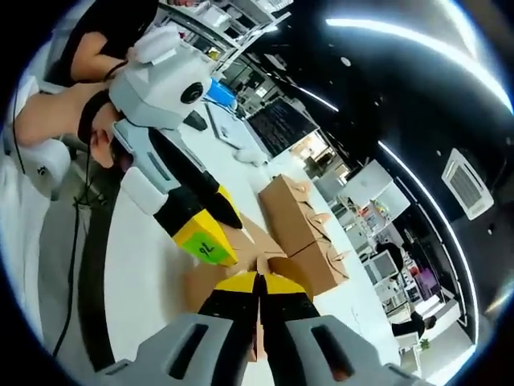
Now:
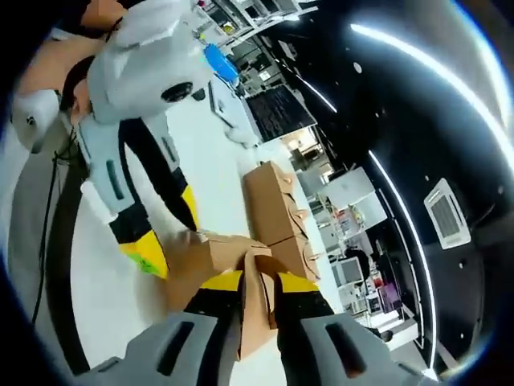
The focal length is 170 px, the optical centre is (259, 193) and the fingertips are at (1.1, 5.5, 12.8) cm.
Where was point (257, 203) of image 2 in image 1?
[276, 217]
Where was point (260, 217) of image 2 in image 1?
[281, 230]
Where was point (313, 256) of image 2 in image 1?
[338, 257]
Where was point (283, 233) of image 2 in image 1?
[305, 240]
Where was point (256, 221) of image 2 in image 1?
[278, 234]
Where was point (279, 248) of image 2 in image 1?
[303, 254]
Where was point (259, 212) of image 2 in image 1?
[280, 225]
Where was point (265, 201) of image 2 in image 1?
[283, 213]
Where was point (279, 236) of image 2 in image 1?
[302, 243]
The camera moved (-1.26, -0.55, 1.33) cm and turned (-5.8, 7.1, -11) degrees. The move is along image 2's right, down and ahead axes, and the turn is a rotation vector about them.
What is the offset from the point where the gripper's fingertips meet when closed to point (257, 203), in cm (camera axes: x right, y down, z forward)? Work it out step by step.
Same point in image 1: (276, 217)
Lens distortion: small
Corrected for the turn = (276, 217) rotated by (5.8, -7.1, 11) degrees = (252, 200)
Disparity in x = 252 - 257 = -5 px, too small to triangulate
Depth by eye: about 37.6 cm
Right of the camera = (x - centre x) * depth / focal length = (257 - 259) * 37.6 / 170 = -0.4 cm
Down from the camera = (y - centre y) * depth / focal length = (203 - 193) * 37.6 / 170 = 2.2 cm
From the fingertips = (right, down, depth) - fingertips = (-0.4, 2.2, 37.6) - (1.1, 5.5, 12.8) = (-1.5, -3.3, 24.8) cm
Between the fingers? no
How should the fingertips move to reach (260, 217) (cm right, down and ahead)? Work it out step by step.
Same point in image 1: (281, 230)
Lens distortion: small
Corrected for the turn = (281, 230) rotated by (5.8, -7.1, 11) degrees = (254, 214)
Disparity in x = 254 - 260 = -6 px, too small to triangulate
Depth by eye: about 35.7 cm
Right of the camera = (x - centre x) * depth / focal length = (260 - 259) * 35.7 / 170 = 0.2 cm
Down from the camera = (y - centre y) * depth / focal length = (217 - 193) * 35.7 / 170 = 5.0 cm
From the fingertips = (right, down, depth) - fingertips = (0.2, 5.0, 35.7) - (1.1, 5.5, 12.8) = (-0.9, -0.5, 22.9) cm
Between the fingers? no
